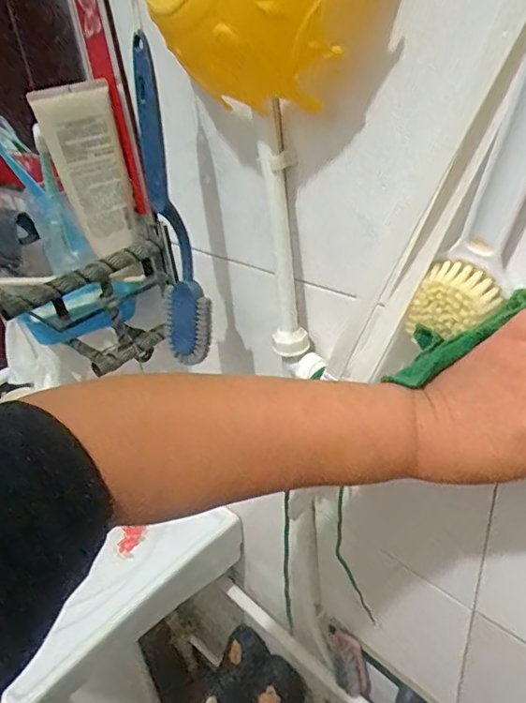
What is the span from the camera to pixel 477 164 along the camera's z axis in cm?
29.7

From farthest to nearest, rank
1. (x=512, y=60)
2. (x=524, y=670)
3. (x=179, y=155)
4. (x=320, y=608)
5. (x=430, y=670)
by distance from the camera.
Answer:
1. (x=320, y=608)
2. (x=430, y=670)
3. (x=524, y=670)
4. (x=179, y=155)
5. (x=512, y=60)

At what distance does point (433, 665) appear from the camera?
0.644 metres

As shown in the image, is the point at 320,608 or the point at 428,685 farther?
the point at 320,608

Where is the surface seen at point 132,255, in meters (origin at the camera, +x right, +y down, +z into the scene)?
(-0.144, -0.106, 0.585)

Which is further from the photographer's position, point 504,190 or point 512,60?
point 504,190

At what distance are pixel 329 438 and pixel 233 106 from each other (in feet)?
0.864

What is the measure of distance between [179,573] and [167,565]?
22mm

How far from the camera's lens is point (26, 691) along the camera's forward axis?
62.9cm

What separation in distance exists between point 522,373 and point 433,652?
0.506 meters

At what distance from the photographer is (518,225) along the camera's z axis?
1.015 feet

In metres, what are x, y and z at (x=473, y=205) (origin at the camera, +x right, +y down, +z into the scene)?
(0.124, -0.086, 0.312)

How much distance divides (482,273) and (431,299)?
3.4 cm

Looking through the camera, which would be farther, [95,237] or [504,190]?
[95,237]

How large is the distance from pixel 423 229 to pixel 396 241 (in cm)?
2.0

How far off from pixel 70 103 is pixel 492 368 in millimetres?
489

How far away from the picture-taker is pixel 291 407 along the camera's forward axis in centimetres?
30.3

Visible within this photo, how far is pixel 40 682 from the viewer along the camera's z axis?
0.641 metres

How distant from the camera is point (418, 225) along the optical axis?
327 mm

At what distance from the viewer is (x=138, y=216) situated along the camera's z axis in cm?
59.6

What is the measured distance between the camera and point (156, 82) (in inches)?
16.11

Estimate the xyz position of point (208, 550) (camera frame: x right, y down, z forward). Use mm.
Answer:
(-81, 295, 785)

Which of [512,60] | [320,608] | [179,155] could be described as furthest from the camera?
[320,608]
